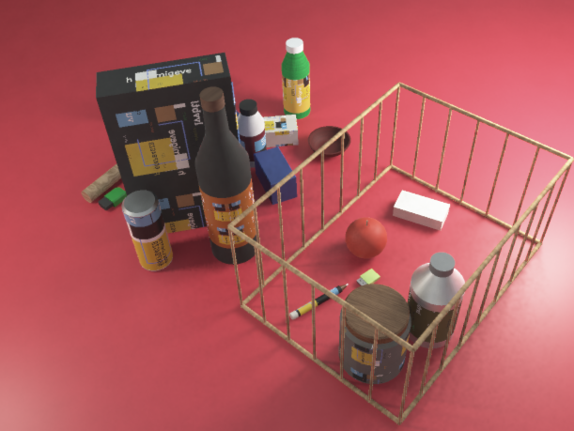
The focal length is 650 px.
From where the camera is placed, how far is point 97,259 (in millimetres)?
1034

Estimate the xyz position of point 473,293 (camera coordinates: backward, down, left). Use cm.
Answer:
(-80.6, 9.5, -22.7)

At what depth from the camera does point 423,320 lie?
864mm

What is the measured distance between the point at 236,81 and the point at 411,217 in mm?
499

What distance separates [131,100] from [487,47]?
832 mm

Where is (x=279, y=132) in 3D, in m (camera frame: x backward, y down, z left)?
(-1.170, -0.148, 0.014)

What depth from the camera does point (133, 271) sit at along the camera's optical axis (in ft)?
3.328

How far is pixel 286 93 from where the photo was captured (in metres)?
1.209

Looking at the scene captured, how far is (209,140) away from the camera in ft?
2.817

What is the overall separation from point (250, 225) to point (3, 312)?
395mm

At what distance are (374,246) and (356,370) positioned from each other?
20.0cm

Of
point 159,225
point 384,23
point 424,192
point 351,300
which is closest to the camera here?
point 351,300

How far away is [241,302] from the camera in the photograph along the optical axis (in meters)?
0.952

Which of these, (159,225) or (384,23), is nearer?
(159,225)

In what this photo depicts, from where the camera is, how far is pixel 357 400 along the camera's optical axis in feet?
2.819

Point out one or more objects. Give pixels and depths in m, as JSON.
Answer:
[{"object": "block", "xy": [273, 172], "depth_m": 1.079}, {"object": "bottle", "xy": [433, 297], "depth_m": 0.829}, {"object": "plug", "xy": [368, 278], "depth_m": 0.980}, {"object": "box", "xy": [163, 129], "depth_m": 0.906}]

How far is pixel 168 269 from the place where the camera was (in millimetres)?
1014
